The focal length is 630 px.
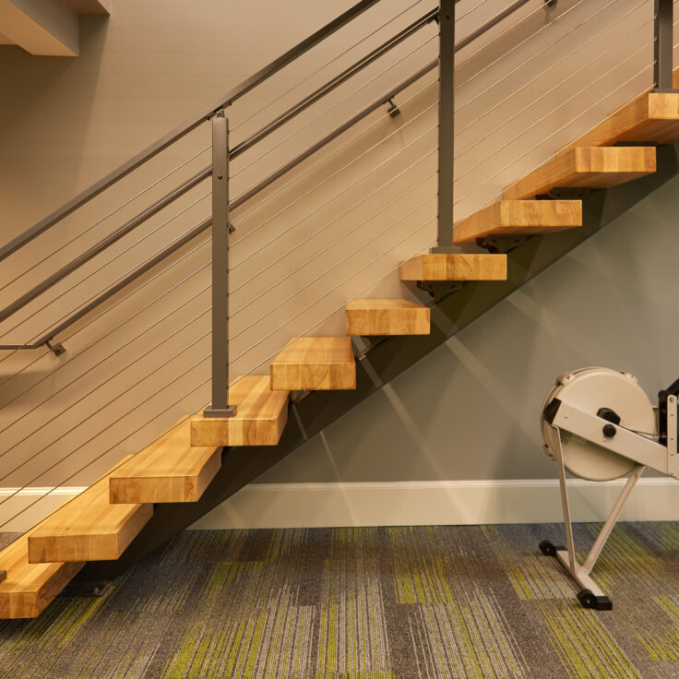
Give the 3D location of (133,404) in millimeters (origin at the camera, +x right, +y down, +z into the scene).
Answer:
(-962, 303, 2922)

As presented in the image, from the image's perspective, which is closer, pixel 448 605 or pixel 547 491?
pixel 448 605

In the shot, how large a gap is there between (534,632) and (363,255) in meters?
1.69

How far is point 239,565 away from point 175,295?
1222mm

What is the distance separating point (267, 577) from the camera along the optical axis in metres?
2.45

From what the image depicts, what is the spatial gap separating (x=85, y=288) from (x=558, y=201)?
6.79 ft

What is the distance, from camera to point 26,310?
2.87m

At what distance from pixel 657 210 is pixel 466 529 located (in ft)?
5.75

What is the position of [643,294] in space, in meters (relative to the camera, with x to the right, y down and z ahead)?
(1.45, -0.21, 3.00)

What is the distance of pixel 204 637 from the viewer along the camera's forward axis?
203 cm

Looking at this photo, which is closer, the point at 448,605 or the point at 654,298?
the point at 448,605

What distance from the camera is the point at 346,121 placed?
9.47ft

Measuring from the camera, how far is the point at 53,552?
73.7 inches

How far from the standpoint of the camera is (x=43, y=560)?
1.87 m

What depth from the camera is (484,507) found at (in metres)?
2.97

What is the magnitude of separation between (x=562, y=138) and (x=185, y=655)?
8.66 ft

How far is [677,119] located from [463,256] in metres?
0.79

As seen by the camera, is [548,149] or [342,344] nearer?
[342,344]

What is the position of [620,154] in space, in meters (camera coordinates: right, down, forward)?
(0.89, -0.58, 1.98)

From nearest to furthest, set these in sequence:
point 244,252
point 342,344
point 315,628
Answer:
point 315,628
point 342,344
point 244,252

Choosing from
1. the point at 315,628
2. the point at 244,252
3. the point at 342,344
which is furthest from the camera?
the point at 244,252

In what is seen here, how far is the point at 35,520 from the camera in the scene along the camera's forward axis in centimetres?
295

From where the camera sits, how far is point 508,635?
2.00 metres
